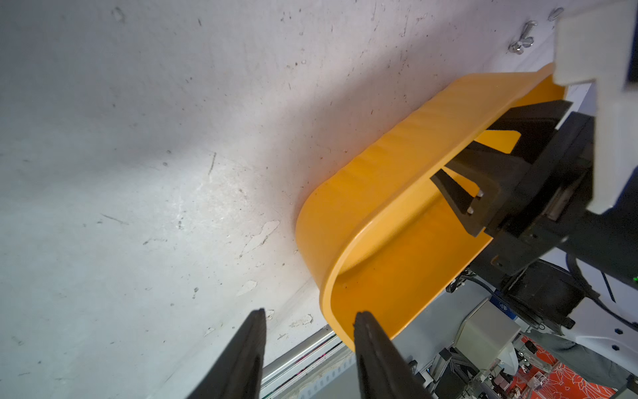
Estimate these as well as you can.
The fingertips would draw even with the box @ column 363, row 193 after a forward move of 6 centimetres.
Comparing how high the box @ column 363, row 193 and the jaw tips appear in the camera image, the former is higher.
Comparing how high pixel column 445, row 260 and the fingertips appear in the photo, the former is higher.
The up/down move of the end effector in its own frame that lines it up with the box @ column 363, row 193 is 3 centimetres up.
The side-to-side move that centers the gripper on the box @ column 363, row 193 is 3 centimetres to the right.
